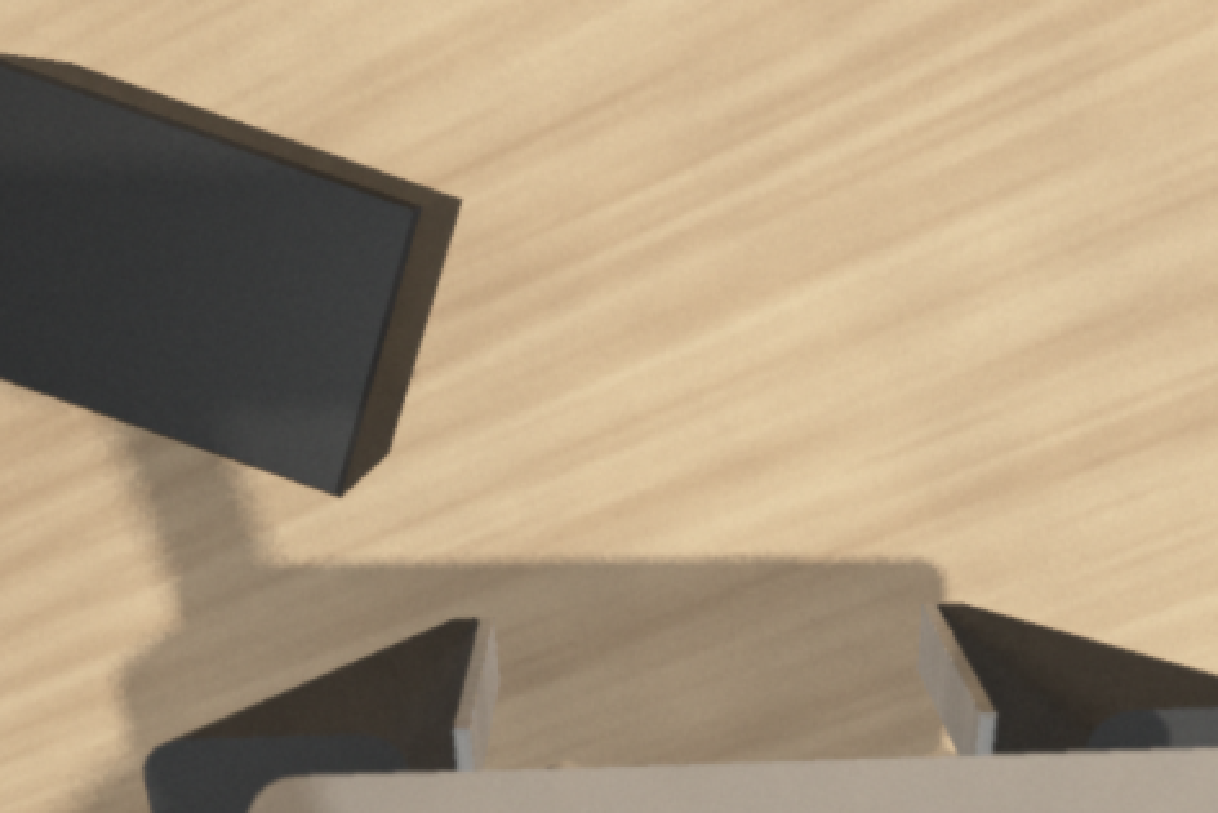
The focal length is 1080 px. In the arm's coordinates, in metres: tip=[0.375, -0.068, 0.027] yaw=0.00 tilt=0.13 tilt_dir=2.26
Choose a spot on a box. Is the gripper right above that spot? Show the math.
Box: pixel (181, 269)
Going straight down, the gripper lands at: (709, 585)
Error right in the picture ≈ -0.069 m
Error up in the picture ≈ 0.055 m
Picture right, in the arm's axes = (cos(yaw), sin(yaw)) = (cos(0.00), sin(0.00)) = (1.000, 0.000)
Picture up, in the arm's axes = (-sin(yaw), cos(yaw)) = (0.000, 1.000)
Move = error right × picture right + error up × picture up = -0.069 × (1.000, 0.000) + 0.055 × (0.000, 1.000) = (-0.069, 0.055) m
Goal = tip + move = (0.375, -0.068) + (-0.069, 0.055) = (0.306, -0.013) m
Length of the move = √((-0.069)² + 0.055²) = 0.088 m
Lined up (within 0.02 m)? 0.088 ≥ 0.02, so no
